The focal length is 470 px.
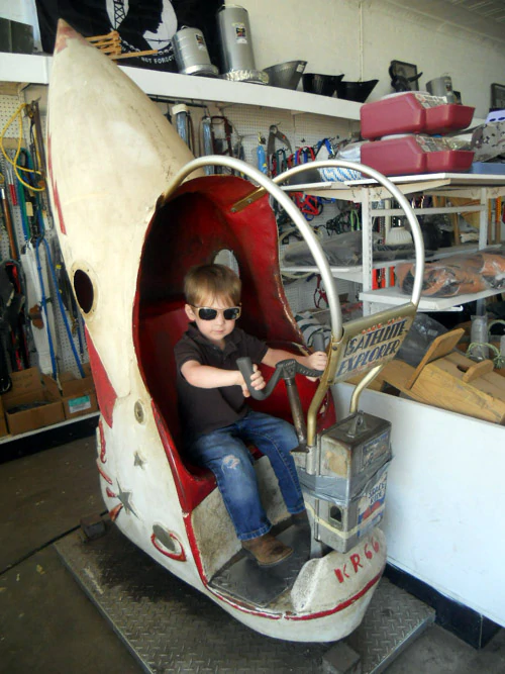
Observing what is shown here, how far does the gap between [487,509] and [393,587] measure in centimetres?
58

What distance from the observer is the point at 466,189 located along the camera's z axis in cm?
314

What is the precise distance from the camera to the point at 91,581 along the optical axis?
201cm

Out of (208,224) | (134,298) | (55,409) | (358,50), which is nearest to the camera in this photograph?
(134,298)

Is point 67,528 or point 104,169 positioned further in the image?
point 67,528

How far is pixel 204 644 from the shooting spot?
1688 mm

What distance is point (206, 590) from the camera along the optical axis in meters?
1.63

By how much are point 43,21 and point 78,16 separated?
29 centimetres

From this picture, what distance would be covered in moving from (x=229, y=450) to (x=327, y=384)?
0.65m

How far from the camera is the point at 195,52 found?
366cm

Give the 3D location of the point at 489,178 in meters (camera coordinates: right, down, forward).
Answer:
(1.22, -0.82, 2.44)

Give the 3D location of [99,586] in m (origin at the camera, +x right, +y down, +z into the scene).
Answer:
(-0.64, 1.04, 1.98)

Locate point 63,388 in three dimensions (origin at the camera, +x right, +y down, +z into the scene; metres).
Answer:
(-1.40, 0.38, 3.49)

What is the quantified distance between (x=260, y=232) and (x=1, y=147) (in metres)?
2.31

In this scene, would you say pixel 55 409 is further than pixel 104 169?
Yes

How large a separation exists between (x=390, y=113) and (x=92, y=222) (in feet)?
5.17

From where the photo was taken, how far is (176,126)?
383cm

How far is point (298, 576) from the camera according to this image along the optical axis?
1500 millimetres

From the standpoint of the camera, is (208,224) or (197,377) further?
(208,224)

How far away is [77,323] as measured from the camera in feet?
12.1

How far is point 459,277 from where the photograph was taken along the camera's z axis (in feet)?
8.09

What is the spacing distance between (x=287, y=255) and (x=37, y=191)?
187 cm

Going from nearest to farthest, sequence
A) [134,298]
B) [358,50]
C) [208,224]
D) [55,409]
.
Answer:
[134,298] < [208,224] < [55,409] < [358,50]
